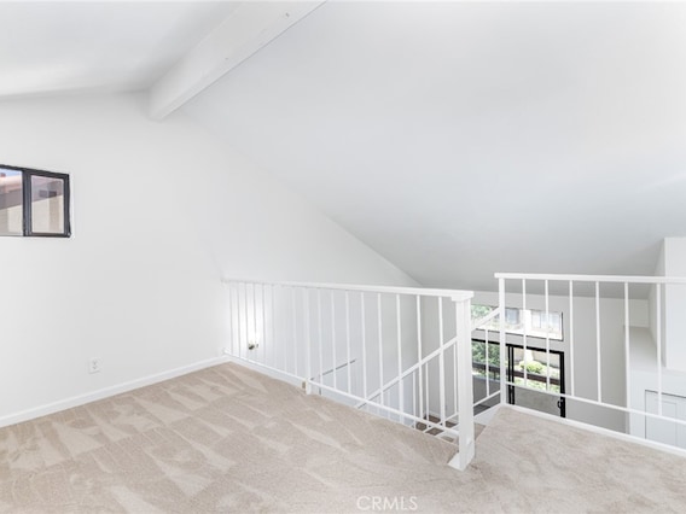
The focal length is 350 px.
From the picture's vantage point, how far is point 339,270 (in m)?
5.07

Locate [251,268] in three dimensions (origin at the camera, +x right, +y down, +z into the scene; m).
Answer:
(-1.03, 0.13, 3.84)

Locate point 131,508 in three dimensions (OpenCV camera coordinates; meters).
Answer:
(-0.95, 1.12, 1.50)

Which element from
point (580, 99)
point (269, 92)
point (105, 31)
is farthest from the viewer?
point (269, 92)

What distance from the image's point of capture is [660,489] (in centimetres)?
161

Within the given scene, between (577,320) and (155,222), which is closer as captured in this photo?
(155,222)

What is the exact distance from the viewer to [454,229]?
4254mm

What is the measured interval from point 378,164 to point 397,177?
0.26 metres

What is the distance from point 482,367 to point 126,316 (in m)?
6.35

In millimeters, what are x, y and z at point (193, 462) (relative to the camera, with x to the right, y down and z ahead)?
(-805, 1105, 1821)

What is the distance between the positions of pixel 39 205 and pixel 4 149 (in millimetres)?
408

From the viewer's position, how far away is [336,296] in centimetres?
503

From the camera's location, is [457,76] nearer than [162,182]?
Yes

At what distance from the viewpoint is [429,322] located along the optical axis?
701 cm

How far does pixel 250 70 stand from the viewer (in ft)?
8.43

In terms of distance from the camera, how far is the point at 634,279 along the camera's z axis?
204 centimetres

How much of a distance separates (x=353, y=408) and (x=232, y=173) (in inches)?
104

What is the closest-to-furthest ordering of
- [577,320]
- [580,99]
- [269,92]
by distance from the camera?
1. [580,99]
2. [269,92]
3. [577,320]

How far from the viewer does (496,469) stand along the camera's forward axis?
5.75 ft

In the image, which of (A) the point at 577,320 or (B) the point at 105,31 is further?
(A) the point at 577,320

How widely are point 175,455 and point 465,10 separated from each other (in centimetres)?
292

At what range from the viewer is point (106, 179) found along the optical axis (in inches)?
107

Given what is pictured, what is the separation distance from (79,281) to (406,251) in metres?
4.07
